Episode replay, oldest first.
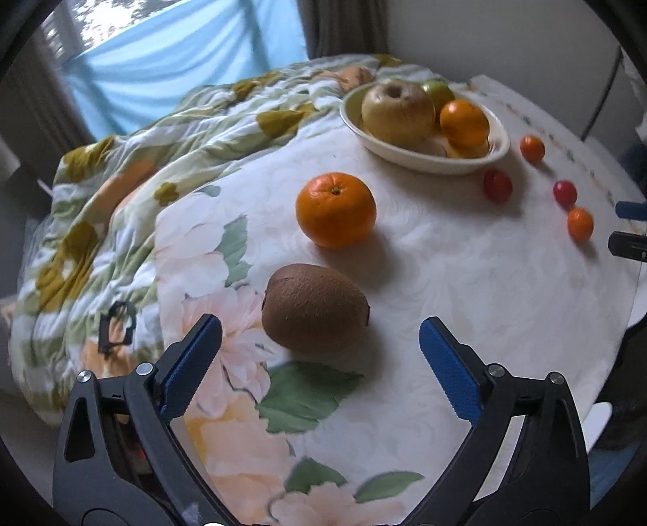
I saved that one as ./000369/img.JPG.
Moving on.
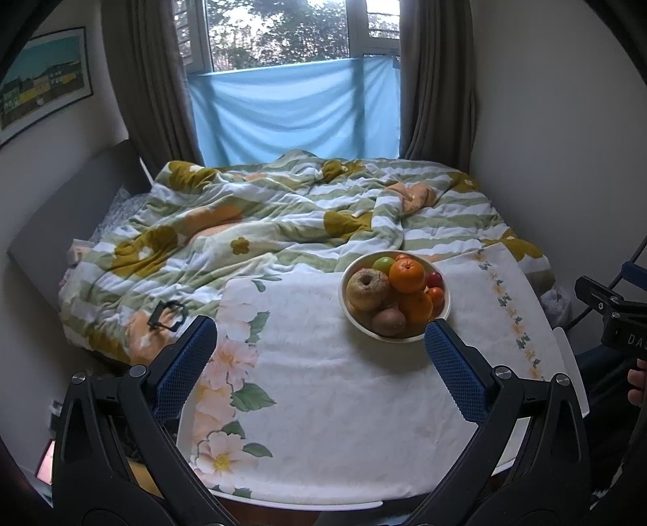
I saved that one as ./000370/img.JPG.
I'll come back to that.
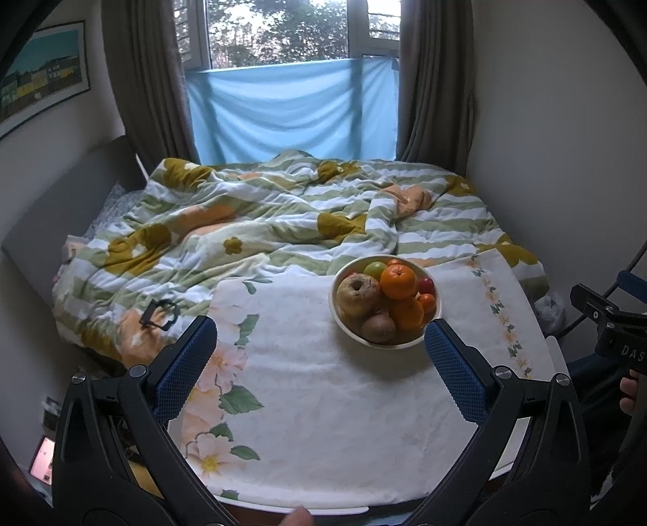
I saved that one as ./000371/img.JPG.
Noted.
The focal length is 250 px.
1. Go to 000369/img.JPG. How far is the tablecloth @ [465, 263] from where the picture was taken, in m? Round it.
about 0.17 meters
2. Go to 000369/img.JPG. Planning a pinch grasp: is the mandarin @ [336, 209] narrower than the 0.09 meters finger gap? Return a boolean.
true
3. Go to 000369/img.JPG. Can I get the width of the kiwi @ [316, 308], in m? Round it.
about 0.06 meters
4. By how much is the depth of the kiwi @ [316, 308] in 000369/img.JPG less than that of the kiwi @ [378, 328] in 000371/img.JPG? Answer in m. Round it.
0.21 meters
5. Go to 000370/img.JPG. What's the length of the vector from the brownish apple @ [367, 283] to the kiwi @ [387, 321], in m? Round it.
about 0.08 meters
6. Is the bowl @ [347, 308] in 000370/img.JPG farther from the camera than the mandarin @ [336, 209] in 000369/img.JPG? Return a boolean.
true
